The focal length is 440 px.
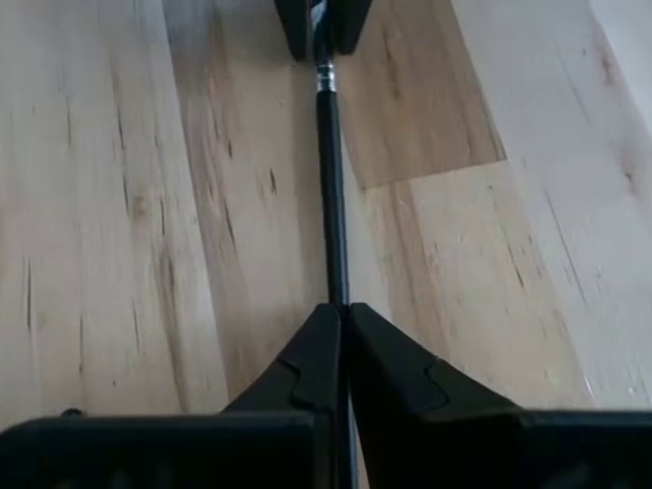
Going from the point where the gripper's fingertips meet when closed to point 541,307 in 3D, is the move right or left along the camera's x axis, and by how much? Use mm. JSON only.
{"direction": "right", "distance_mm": 48}

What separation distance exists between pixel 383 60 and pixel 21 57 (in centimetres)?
9.8

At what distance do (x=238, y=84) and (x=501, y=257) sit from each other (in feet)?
0.269

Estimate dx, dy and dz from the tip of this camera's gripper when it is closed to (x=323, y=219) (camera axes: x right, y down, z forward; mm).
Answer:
(-6, -25, 0)

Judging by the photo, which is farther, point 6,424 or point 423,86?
point 423,86

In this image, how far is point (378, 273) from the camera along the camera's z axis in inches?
4.31

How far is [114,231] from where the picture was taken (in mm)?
106

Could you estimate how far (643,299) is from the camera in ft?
0.374

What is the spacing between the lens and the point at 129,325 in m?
0.101

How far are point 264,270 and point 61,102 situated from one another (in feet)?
0.228

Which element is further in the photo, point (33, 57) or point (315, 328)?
point (33, 57)

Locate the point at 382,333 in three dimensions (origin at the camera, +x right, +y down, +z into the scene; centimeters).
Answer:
(1.1, 1.7, 8.7)

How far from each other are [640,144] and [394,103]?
0.068 metres

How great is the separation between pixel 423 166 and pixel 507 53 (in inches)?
1.70

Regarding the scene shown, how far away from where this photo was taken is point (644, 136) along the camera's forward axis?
12.4 cm

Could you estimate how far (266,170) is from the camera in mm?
112

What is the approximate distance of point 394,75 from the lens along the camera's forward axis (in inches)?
4.78

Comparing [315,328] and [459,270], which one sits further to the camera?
[459,270]

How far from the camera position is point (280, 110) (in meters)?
0.116

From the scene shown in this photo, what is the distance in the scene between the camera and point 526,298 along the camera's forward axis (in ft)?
0.366

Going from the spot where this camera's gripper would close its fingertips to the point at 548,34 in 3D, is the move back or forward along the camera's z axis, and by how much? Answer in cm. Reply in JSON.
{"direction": "forward", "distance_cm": 1.9}

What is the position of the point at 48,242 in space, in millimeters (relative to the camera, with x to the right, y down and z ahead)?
(-68, -1, 103)

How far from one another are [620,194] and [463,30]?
6.2 centimetres

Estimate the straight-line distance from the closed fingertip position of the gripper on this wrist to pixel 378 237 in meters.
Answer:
0.022

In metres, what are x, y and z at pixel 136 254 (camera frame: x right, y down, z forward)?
(-0.046, 0.002, 0.105)
